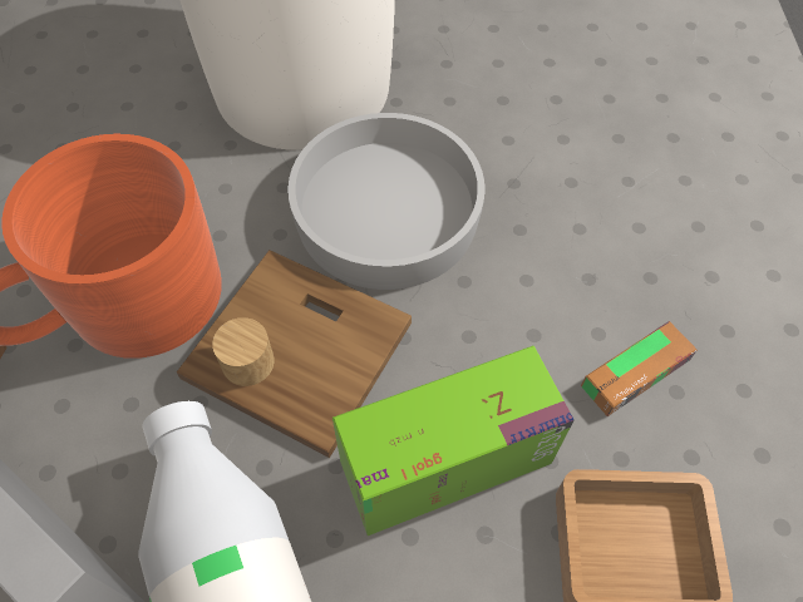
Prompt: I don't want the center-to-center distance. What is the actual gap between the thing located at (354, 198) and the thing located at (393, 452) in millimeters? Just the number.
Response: 83

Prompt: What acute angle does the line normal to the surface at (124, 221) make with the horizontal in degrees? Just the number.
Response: 3

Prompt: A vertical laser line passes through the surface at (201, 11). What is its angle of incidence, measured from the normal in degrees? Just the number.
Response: 89

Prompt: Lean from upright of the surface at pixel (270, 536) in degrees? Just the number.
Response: 35

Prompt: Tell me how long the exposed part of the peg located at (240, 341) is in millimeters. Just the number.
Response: 24

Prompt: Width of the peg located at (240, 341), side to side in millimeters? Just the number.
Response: 28

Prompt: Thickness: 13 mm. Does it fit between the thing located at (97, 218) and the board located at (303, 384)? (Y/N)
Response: N

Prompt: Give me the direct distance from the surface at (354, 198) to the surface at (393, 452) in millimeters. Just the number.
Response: 193

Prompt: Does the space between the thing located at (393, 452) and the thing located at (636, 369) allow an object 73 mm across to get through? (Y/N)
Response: N

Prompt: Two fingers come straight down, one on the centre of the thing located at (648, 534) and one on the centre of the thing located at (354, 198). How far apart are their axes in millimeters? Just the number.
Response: 238

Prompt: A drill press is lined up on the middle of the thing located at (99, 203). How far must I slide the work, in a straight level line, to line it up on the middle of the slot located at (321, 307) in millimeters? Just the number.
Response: 105

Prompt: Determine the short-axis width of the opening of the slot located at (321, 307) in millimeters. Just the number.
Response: 8

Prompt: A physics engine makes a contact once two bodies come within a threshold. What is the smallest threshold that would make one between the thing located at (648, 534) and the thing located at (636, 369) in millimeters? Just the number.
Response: 36

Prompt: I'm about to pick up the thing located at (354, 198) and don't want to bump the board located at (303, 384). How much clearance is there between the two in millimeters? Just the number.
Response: 5

